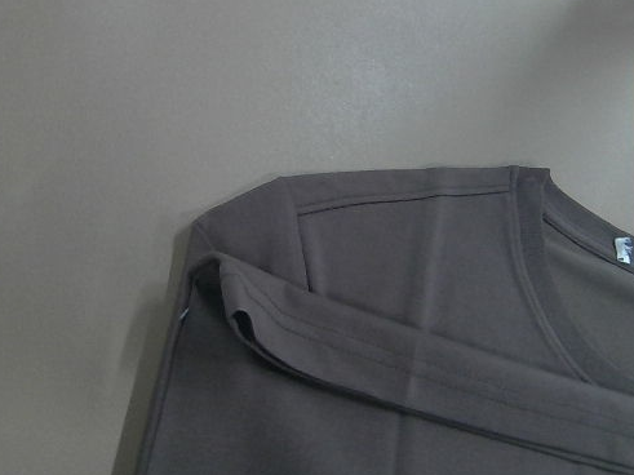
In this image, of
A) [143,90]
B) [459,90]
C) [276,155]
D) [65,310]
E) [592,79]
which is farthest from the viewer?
[592,79]

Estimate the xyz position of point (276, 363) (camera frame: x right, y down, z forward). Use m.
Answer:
(-0.016, 0.049, 0.234)

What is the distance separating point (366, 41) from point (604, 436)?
0.23 m

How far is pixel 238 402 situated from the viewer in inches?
9.02

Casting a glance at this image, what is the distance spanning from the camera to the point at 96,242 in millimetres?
221

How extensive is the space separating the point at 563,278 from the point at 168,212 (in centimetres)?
21.0

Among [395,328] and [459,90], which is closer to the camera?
[395,328]

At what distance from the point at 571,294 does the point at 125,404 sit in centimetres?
23.3

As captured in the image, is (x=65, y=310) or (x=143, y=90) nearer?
(x=65, y=310)

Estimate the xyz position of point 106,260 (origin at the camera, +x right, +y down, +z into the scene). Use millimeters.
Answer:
(-79, 8, 222)

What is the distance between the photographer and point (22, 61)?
22.4cm

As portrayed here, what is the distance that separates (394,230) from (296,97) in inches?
3.01

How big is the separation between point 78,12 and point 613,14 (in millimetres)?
338

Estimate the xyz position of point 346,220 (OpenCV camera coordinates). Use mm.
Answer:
(13, -8, 271)

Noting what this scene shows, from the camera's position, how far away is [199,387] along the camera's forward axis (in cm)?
22.4

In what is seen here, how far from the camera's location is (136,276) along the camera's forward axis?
225 millimetres

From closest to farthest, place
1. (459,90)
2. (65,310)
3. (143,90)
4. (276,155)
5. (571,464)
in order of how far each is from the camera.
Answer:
(65,310), (143,90), (276,155), (571,464), (459,90)

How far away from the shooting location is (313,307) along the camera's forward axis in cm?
24.9

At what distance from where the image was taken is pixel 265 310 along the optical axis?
0.744 ft

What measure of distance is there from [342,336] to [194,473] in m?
0.08

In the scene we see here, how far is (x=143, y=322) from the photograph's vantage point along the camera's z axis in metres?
0.22

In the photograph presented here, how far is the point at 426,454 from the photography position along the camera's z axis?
0.26 m
